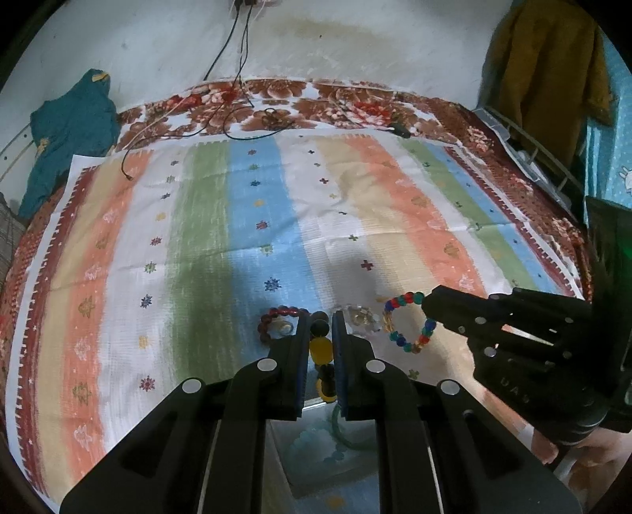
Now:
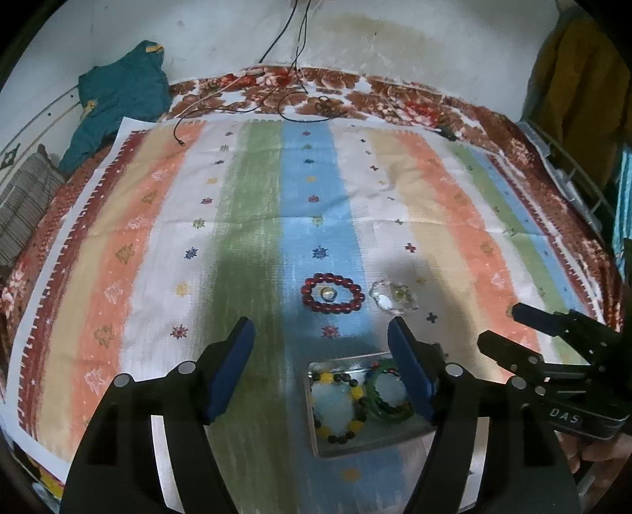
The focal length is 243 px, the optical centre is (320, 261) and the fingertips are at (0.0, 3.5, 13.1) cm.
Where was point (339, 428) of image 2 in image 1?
[315, 462]
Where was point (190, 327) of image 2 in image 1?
[156, 378]
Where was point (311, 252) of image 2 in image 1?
[263, 285]
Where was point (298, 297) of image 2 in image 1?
[255, 336]
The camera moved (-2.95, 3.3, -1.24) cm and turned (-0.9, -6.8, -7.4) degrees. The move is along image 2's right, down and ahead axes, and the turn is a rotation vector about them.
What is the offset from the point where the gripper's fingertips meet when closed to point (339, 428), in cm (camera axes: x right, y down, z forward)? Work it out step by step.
In image 1: (315, 462)
Lens distortion: too large to triangulate
Depth ≈ 21.1 cm
Right of the camera ≈ 2.0 cm
Down from the camera ≈ 17.6 cm
From the fingertips = (right, down, depth) - fingertips = (2.0, 17.6, 21.1) - (0.0, 3.5, 13.1) = (2.0, 14.1, 8.0) cm
Between the fingers? no
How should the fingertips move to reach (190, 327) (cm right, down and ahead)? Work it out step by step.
In image 1: (156, 378)
Lens distortion: too large to triangulate
Depth ≈ 25.5 cm
Right of the camera ≈ -15.6 cm
Down from the camera ≈ 8.0 cm
From the fingertips = (right, down, depth) - fingertips = (-15.6, 8.0, 25.5) - (0.0, 3.5, 13.1) = (-15.6, 4.5, 12.4) cm
Between the fingers? no
